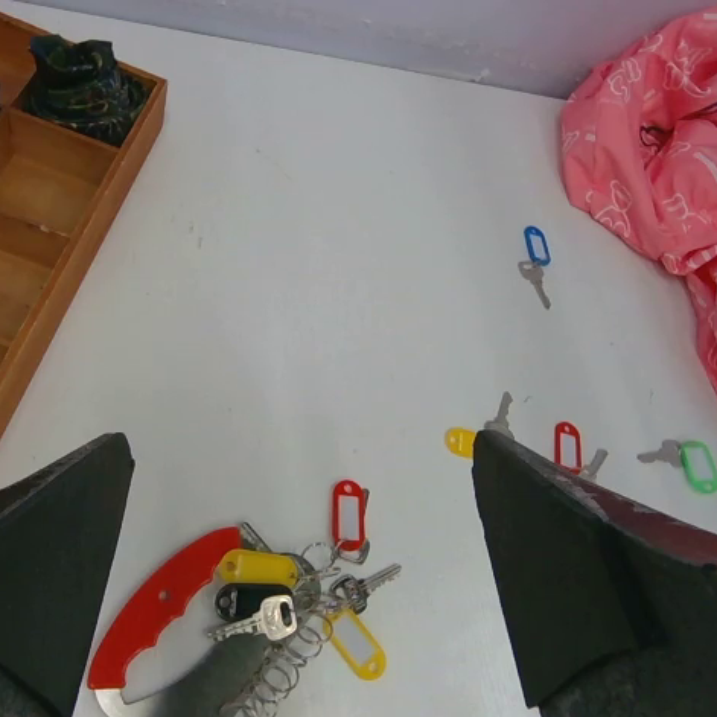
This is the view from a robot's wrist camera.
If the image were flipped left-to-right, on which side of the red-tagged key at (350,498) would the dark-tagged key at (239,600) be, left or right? Right.
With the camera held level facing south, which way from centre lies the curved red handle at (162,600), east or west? East.
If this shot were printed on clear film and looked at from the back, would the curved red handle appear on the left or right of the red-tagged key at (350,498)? Right.
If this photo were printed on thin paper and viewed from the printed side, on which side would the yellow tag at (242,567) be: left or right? Left.
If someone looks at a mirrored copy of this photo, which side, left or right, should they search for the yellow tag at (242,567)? Right.
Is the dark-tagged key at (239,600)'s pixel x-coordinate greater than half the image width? No.
